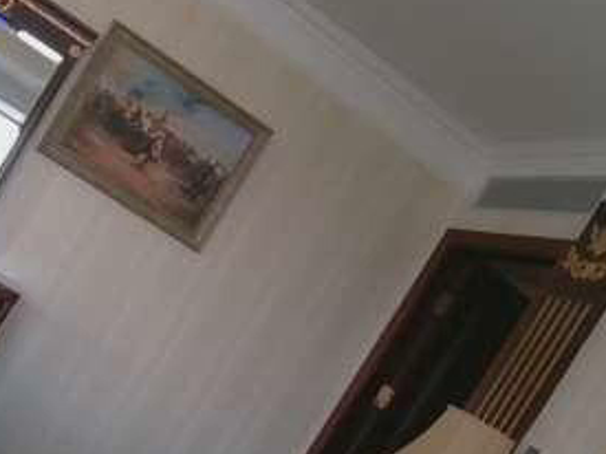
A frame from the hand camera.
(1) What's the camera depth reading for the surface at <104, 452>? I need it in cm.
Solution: 354 centimeters
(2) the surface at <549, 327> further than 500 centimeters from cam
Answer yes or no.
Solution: no
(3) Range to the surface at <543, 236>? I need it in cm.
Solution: 351 centimeters
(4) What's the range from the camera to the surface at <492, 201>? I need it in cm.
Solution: 392 centimeters
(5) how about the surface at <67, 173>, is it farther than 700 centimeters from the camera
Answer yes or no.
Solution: no
